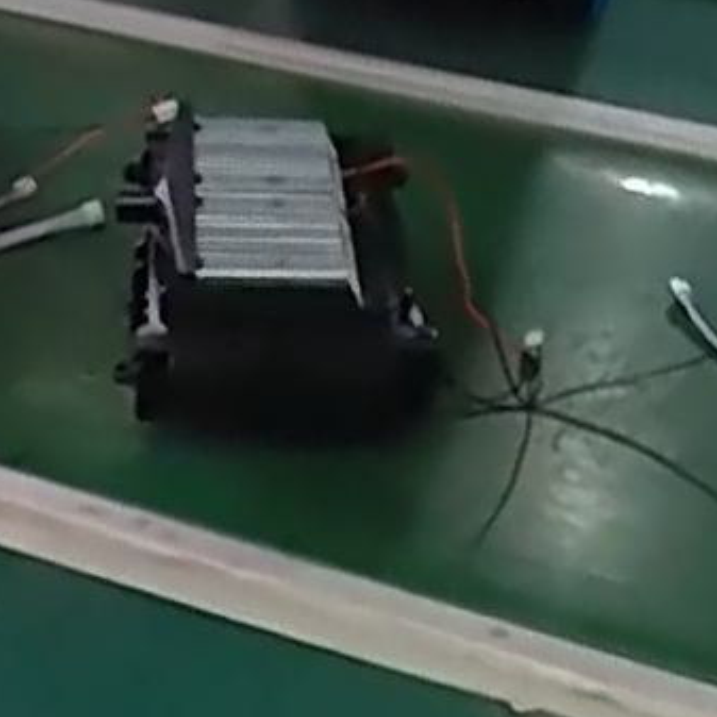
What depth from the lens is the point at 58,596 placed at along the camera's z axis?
583 mm

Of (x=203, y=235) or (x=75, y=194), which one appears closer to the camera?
(x=203, y=235)

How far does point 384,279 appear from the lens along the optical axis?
0.676m

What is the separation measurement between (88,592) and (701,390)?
310 mm

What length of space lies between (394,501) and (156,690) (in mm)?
169

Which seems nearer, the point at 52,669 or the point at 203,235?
the point at 52,669

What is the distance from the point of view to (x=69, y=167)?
81.5 cm

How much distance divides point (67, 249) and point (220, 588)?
0.272m

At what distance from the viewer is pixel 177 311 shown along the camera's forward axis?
25.78 inches

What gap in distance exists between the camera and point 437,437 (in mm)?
668

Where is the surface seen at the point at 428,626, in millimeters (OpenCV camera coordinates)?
(27, 104, 577)

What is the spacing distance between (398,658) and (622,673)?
0.288ft

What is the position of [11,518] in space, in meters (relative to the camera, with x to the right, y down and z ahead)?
(-0.145, 0.066, 0.613)

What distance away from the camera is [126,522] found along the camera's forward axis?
61.8cm

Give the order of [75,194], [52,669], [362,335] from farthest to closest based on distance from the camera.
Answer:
[75,194] > [362,335] > [52,669]

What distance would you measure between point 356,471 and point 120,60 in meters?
0.369

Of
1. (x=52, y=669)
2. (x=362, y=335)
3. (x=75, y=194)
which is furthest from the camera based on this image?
(x=75, y=194)

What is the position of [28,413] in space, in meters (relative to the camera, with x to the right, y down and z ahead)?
(-0.160, 0.026, 0.708)

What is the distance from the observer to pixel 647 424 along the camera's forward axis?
71.5 cm

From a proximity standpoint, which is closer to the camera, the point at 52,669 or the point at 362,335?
the point at 52,669

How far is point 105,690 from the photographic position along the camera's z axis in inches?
21.31

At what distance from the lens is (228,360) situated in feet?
2.184

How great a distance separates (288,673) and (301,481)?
0.481 feet
